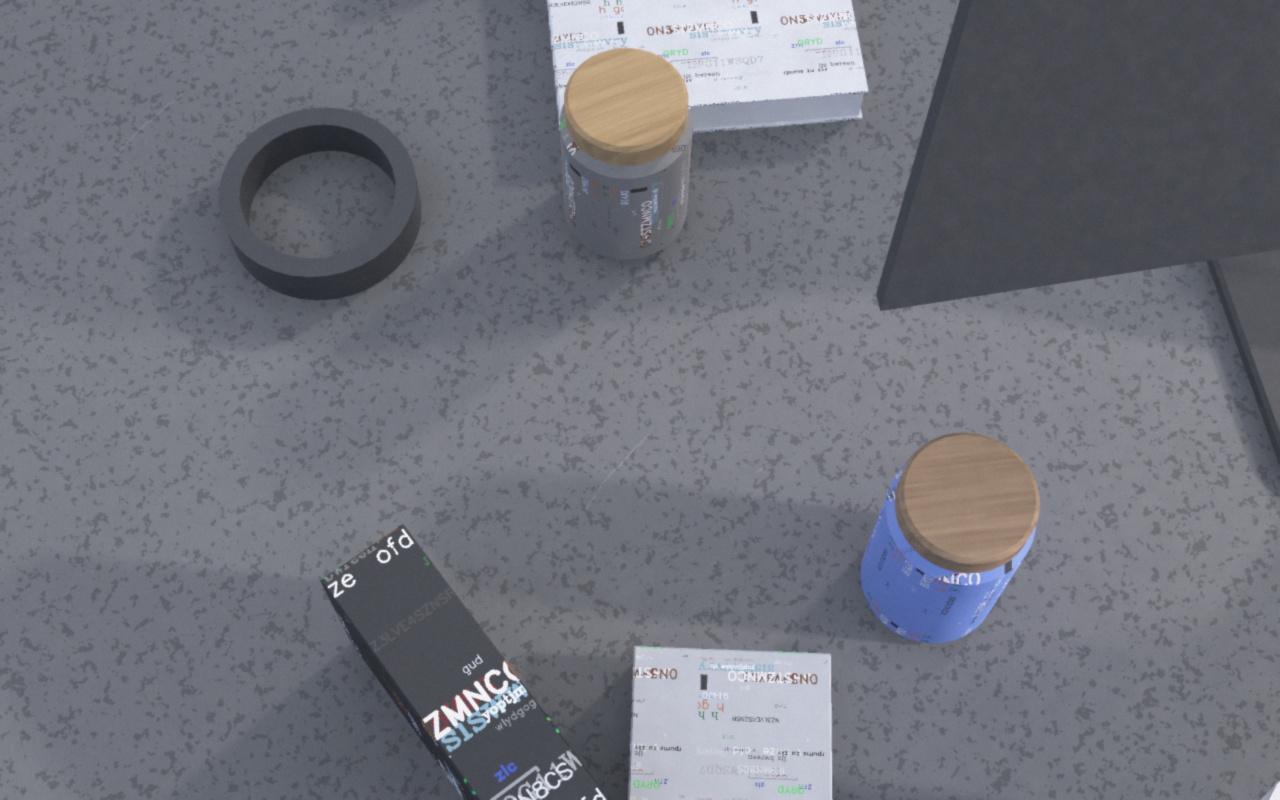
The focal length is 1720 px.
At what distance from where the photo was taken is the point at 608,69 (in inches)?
30.68

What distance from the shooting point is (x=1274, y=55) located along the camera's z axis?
582 mm

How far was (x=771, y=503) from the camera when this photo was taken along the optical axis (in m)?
0.80

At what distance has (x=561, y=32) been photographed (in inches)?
34.65

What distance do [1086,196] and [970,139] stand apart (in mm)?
77

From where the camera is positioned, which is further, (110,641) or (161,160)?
(161,160)

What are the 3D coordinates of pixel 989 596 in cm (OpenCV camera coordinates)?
(14.6, 8.2, 71.8)

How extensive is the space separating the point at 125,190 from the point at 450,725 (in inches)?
14.11

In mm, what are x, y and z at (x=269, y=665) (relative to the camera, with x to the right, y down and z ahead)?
(-165, 118, 767)

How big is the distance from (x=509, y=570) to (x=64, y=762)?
210 mm

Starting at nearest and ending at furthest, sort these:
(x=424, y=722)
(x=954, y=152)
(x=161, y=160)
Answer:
(x=954, y=152)
(x=424, y=722)
(x=161, y=160)

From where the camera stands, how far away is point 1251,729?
759 mm

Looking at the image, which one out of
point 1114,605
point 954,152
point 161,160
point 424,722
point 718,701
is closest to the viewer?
point 954,152

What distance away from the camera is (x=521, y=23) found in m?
0.91

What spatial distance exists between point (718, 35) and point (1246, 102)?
1.096 ft

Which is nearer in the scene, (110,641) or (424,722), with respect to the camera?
(424,722)

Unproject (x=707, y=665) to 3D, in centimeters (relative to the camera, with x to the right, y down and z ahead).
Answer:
(2.9, 11.4, 74.1)

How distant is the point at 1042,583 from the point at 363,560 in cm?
31.0

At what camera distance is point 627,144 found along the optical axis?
0.76 meters

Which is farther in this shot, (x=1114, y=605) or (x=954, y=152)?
(x=1114, y=605)

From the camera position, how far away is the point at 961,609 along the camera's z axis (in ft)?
2.37

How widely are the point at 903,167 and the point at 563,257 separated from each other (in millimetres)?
180

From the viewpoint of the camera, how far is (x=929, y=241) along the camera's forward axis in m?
0.66
